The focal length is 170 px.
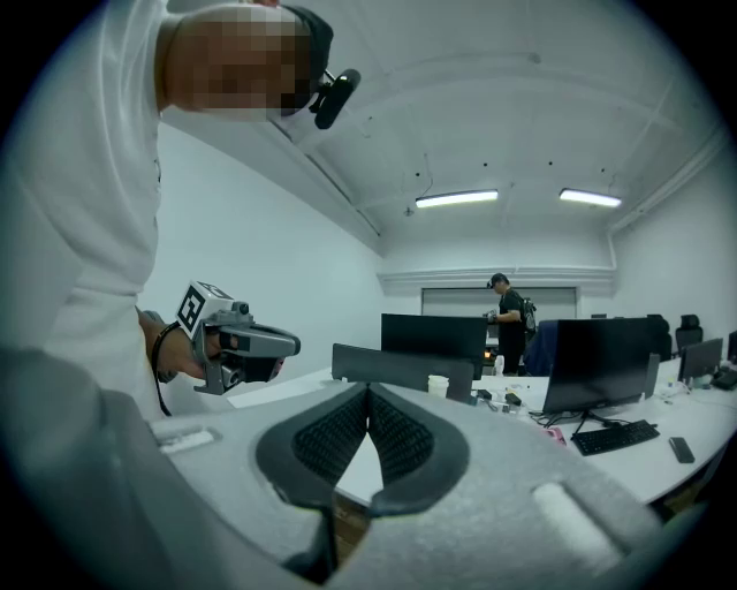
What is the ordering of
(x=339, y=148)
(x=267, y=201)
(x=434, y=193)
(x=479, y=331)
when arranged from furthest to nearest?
(x=434, y=193) → (x=339, y=148) → (x=267, y=201) → (x=479, y=331)

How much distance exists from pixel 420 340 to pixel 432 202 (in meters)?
2.263

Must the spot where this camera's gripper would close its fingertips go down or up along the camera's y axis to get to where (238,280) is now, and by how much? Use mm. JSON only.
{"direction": "up", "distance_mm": 187}

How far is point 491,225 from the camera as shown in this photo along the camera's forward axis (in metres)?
3.164

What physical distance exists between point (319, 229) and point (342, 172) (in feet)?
4.236

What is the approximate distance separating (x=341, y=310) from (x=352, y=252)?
1063 mm

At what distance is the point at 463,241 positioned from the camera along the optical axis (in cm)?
343.3

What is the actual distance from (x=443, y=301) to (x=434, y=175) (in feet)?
8.659

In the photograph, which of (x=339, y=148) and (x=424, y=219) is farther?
(x=424, y=219)

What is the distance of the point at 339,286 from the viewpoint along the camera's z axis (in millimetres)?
2609

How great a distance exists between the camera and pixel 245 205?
131.6cm

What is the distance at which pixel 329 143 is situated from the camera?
200.8 centimetres

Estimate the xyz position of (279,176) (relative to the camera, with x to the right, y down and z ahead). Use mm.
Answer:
(-1161, -1507, 1794)

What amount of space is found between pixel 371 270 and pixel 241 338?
349.2 centimetres

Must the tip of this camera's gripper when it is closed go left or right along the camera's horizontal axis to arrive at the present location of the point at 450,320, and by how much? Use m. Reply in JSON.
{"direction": "right", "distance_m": 0.462}

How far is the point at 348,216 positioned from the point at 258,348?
3.444 meters

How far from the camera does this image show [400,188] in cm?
275.3

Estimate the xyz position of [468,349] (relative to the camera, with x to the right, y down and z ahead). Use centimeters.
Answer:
(55.7, 30.9, 90.2)

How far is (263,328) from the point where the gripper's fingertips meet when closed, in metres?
0.230

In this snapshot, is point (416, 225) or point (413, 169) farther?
point (416, 225)

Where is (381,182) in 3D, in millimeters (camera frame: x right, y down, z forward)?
(192, -2059, 2827)

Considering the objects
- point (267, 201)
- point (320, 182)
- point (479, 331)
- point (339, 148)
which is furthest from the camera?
point (320, 182)

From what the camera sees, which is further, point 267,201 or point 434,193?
point 434,193

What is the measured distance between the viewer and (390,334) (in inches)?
42.59

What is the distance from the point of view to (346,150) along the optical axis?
7.016 ft

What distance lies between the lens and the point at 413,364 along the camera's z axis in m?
0.856

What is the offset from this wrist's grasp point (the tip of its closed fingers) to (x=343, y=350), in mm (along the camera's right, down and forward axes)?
(-166, 293, 953)
